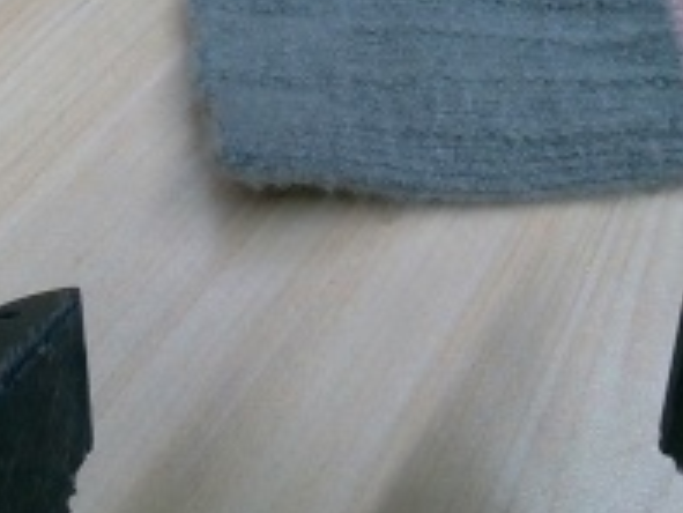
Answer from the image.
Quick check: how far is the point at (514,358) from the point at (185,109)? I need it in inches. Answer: About 3.2 in
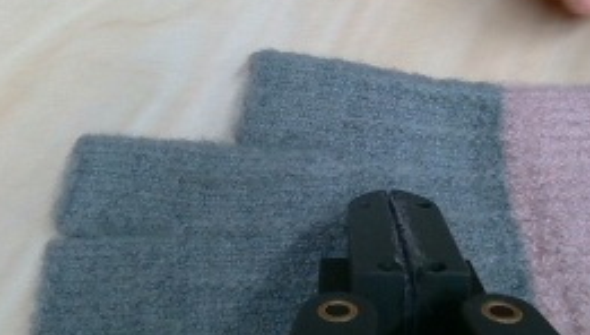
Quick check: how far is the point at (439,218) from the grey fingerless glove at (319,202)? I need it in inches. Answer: About 1.0 in
